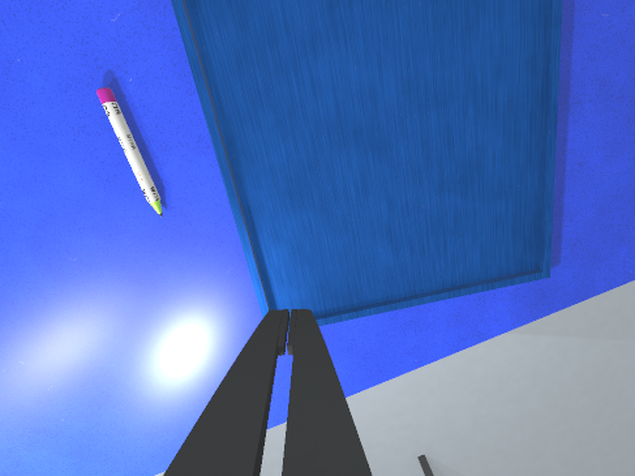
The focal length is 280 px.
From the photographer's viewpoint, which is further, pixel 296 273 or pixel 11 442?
pixel 11 442

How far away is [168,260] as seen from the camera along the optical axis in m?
0.268

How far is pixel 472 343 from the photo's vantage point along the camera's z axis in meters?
0.318

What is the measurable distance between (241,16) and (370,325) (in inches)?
11.72

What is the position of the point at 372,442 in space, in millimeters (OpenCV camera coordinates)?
(299, 1127, 1565)

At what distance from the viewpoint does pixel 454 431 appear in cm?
158.1

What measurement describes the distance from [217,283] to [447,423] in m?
1.804

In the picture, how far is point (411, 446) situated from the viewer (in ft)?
5.224

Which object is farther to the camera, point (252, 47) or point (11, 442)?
point (11, 442)

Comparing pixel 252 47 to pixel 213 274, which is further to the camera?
pixel 213 274

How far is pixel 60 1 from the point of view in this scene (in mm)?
208

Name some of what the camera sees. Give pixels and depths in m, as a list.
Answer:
- pen [129, 148]: 0.229 m
- tray [381, 137]: 0.247 m

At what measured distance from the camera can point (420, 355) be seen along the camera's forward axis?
31.8 cm

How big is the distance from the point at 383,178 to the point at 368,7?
0.430 ft

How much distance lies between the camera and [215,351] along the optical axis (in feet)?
0.980

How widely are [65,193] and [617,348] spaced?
7.457 ft

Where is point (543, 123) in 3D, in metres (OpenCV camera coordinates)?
(0.198, -0.101, 0.251)

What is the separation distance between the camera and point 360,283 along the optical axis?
0.285 meters
